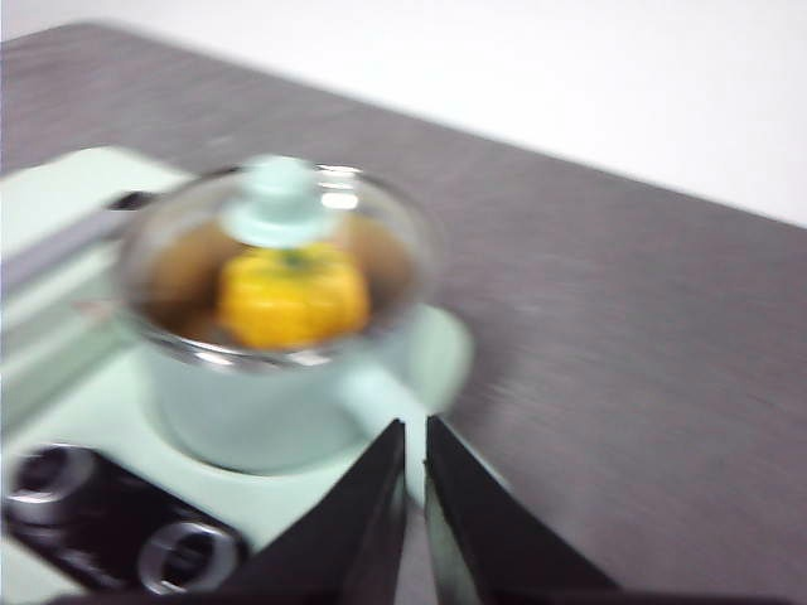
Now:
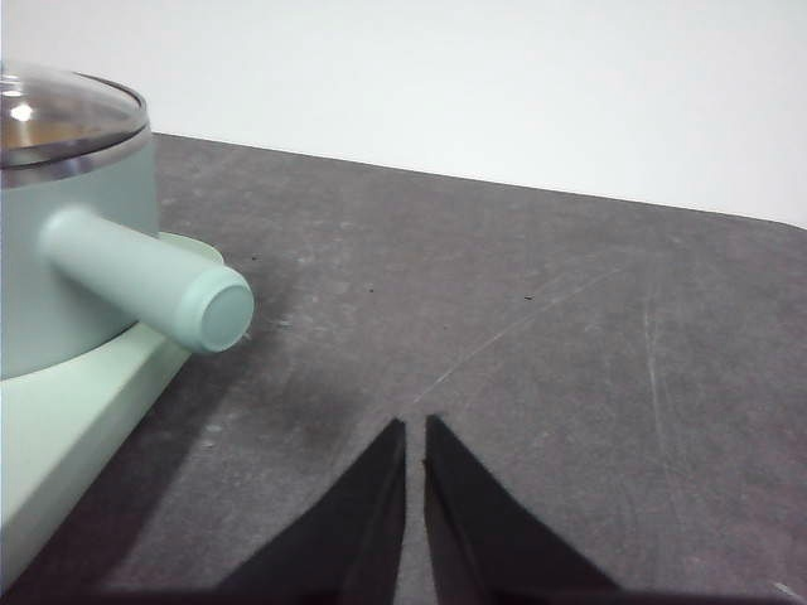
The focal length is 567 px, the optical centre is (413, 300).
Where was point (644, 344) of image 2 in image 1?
out of view
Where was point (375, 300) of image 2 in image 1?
[597, 378]
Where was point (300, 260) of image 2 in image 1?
[530, 309]
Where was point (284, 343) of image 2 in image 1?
[503, 417]
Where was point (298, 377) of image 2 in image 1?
[512, 464]
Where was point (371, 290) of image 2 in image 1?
[594, 363]
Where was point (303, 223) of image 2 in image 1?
[536, 257]
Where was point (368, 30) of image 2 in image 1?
[651, 37]
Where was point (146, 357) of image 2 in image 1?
hidden
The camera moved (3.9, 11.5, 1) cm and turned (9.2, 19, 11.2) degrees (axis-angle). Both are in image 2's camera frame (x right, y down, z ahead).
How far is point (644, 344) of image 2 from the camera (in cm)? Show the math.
In image 1: out of view, so can't triangulate
Depth by eye ≈ 42.2 cm
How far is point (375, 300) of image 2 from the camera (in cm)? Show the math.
In image 1: (597, 378)
Lens distortion: small
With the camera's turn undone = (597, 378) rotated by (-9.2, -19, -11.2) degrees = (426, 448)
Parallax in y = 448 - 300 = 148 px
Pixels from centre = 448 - 300 = 148 px
Depth = (focal length × move down - pixels from centre × move ahead) / parallax = (567 × 11.5 - 148 × 1) / 148 = (6520.5 - 148) / 148 = 6372.5 / 148 = 43.1 cm
